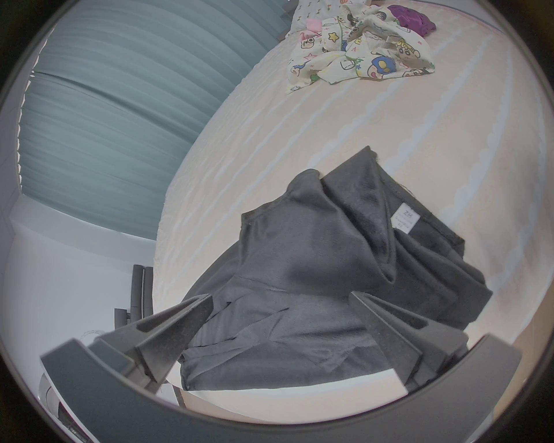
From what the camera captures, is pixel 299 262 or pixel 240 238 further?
pixel 240 238

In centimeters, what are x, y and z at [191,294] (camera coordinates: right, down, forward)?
(-19.7, 16.9, 29.7)

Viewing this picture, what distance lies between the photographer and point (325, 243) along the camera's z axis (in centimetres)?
13.4

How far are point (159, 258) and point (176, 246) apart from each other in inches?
16.21

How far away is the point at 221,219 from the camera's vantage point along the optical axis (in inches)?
12.26

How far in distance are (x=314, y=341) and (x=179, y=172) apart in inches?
49.95

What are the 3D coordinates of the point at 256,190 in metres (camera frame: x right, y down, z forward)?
(-0.035, -0.054, 0.257)

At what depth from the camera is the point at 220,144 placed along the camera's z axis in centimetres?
47.8

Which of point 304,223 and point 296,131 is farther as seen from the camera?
point 296,131

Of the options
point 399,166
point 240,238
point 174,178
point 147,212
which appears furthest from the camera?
point 147,212

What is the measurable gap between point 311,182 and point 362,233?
0.237ft

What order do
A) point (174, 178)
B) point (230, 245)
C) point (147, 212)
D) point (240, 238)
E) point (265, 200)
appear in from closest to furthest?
1. point (240, 238)
2. point (265, 200)
3. point (230, 245)
4. point (174, 178)
5. point (147, 212)

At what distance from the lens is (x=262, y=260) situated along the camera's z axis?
0.177 metres

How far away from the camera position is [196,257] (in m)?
0.348

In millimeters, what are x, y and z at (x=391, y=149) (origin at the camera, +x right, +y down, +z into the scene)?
(126, -78, 129)

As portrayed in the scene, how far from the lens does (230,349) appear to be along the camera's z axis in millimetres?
174

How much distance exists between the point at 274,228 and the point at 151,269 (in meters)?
2.472

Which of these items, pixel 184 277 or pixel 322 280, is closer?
pixel 322 280

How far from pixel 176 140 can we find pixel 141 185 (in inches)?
28.53

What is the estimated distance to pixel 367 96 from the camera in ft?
0.519

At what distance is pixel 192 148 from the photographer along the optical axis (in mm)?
970

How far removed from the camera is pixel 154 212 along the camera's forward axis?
170.7 centimetres

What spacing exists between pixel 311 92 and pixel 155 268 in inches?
42.67
